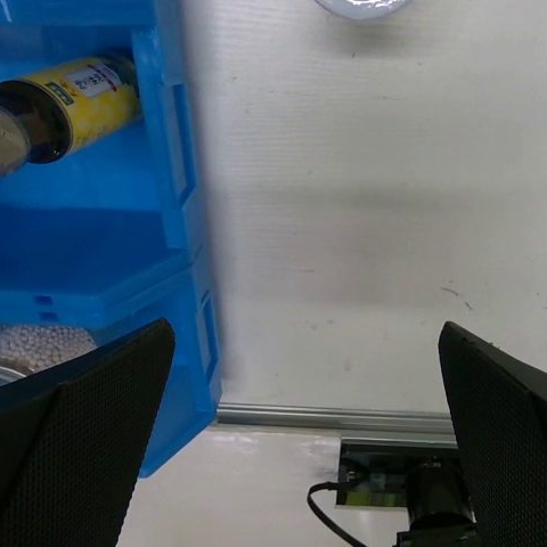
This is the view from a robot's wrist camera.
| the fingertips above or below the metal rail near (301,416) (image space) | above |
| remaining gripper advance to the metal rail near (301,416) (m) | 0.096 |
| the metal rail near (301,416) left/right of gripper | left |
